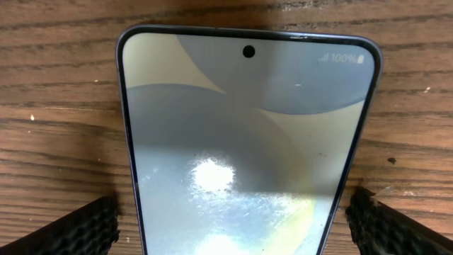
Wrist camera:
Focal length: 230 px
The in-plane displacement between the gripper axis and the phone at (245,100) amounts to 0.7 cm right and 4.8 cm up.
